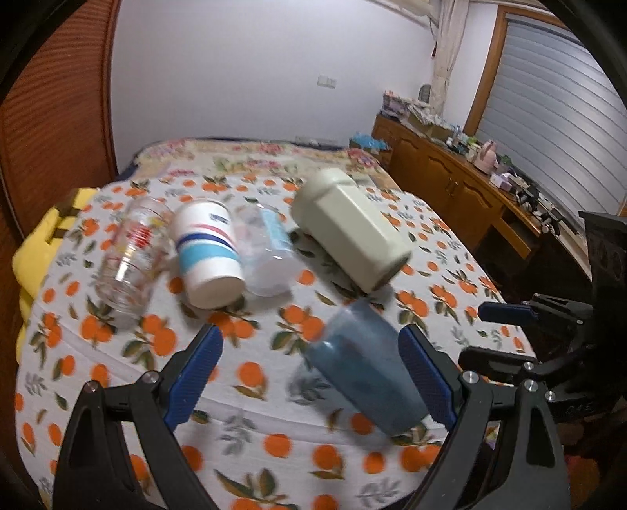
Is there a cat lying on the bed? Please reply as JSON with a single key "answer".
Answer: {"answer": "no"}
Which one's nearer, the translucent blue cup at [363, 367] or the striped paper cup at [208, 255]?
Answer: translucent blue cup
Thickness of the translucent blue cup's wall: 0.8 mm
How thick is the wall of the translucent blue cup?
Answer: The wall of the translucent blue cup is 0.8 mm thick.
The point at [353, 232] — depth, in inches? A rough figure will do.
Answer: 9
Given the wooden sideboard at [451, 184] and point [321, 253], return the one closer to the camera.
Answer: point [321, 253]
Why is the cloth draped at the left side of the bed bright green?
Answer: The cloth at the left side of the bed is actually yellow, not green.
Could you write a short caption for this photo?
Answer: Several cups lie on a bed covered with an orange-fruit print, with dark gripper jaws reaching in from the edge.
